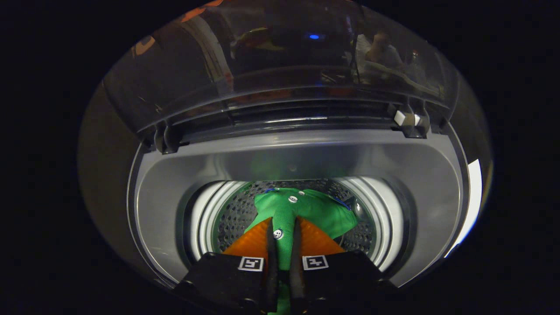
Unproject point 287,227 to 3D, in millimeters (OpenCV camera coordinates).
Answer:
(3, 65, 115)

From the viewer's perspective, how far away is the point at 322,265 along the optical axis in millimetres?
58

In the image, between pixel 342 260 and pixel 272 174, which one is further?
pixel 272 174

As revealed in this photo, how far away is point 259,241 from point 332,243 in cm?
5.7

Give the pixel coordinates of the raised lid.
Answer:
[280, 65]

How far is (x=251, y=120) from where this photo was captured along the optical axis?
12.0 centimetres

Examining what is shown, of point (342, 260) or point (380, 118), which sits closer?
point (342, 260)

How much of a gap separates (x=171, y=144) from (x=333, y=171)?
16.4 cm

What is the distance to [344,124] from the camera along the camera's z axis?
107 mm

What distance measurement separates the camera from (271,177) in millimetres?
141

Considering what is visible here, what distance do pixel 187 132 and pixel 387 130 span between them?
0.647 ft

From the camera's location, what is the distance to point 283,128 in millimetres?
113

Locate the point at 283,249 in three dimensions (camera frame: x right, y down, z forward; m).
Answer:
(0.000, 0.075, 0.090)

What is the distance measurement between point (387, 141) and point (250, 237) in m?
0.14

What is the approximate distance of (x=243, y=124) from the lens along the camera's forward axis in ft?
0.40

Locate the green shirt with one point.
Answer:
(306,209)

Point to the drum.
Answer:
(231, 214)

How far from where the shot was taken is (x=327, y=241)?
0.303 ft

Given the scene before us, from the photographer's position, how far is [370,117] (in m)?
0.11

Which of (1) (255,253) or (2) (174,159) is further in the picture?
(2) (174,159)
